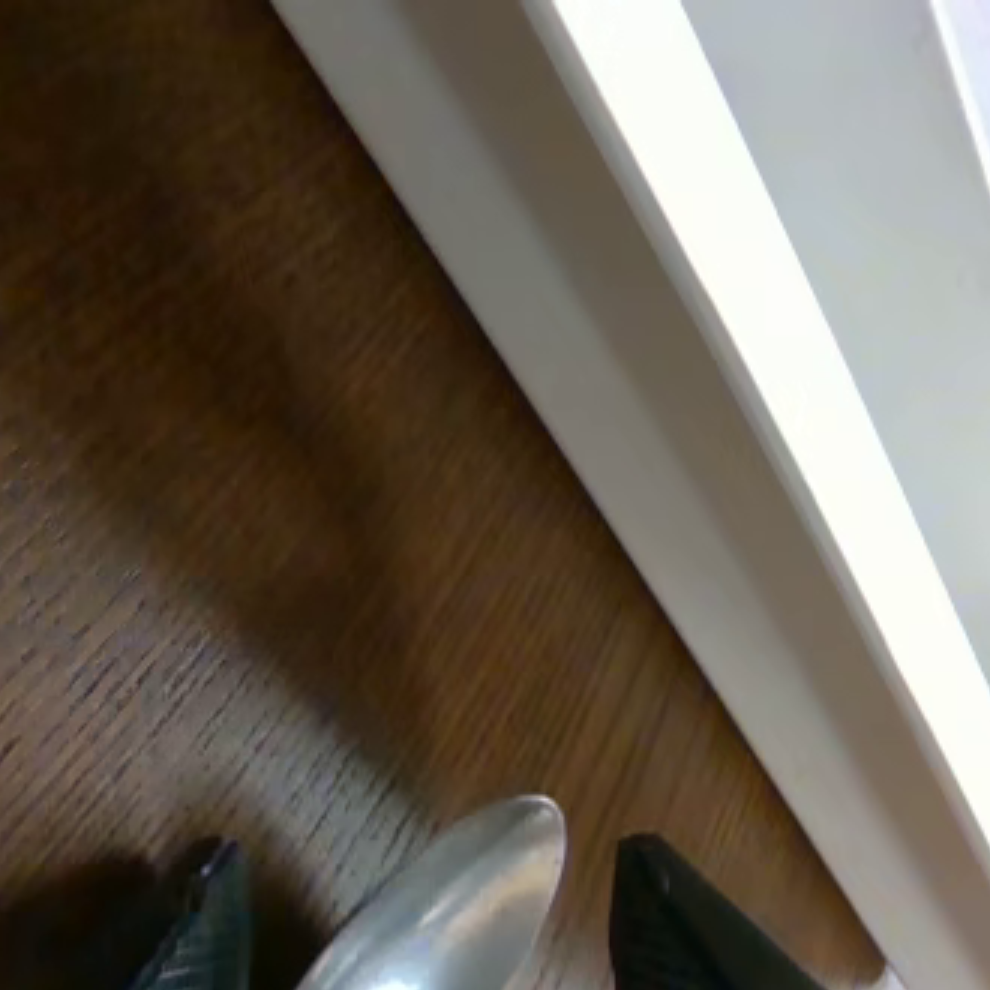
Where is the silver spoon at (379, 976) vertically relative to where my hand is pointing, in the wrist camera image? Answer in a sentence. You need 0.004 m down.
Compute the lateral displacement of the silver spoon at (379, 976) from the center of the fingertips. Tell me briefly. 0.004 m left.
